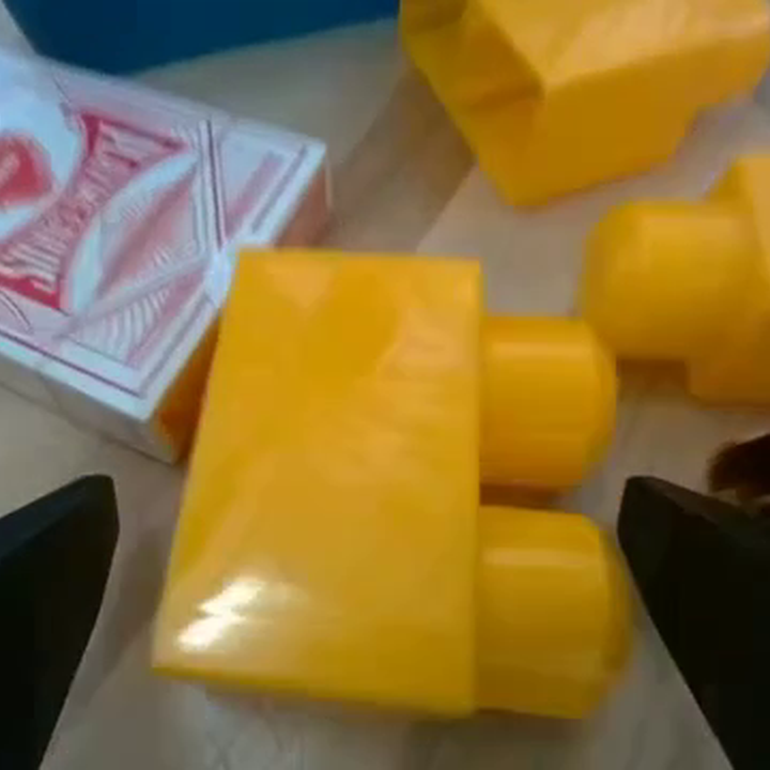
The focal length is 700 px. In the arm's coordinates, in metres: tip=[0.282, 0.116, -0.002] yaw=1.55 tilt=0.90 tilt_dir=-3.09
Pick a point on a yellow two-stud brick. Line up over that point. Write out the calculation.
Yellow two-stud brick: pixel (351, 503)
Where the gripper would land: (376, 512)
Error right in the picture ≈ -0.003 m
Error up in the picture ≈ -0.007 m
Picture right, in the arm's axes = (cos(yaw), sin(yaw)) = (cos(1.55), sin(1.55)) = (0.021, 1.000)
Picture up, in the arm's axes = (-sin(yaw), cos(yaw)) = (-1.000, 0.021)
Move = error right · picture right + error up · picture up = -0.003 · (0.021, 1.000) + (-0.007) · (-1.000, 0.021) = (0.007, -0.003) m
Goal = tip + move = (0.282, 0.116) + (0.007, -0.003) = (0.289, 0.113) m
Length of the move = √(0.007² + (-0.003)²) = 0.008 m
Lined up already (within 0.02 m)? 0.008 < 0.02, so yes
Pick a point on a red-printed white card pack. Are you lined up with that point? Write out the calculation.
Red-printed white card pack: pixel (63, 236)
Where the gripper would land: (376, 512)
Error right in the picture ≈ -0.054 m
Error up in the picture ≈ 0.050 m
Picture right, in the arm's axes = (cos(yaw), sin(yaw)) = (cos(1.55), sin(1.55)) = (0.021, 1.000)
Picture up, in the arm's axes = (-sin(yaw), cos(yaw)) = (-1.000, 0.021)
Move = error right · picture right + error up · picture up = -0.054 · (0.021, 1.000) + 0.050 · (-1.000, 0.021) = (-0.051, -0.053) m
Goal = tip + move = (0.282, 0.116) + (-0.051, -0.053) = (0.231, 0.063) m
Length of the move = √((-0.051)² + (-0.053)²) = 0.074 m
Lined up (within 0.02 m)? 0.074 ≥ 0.02, so no
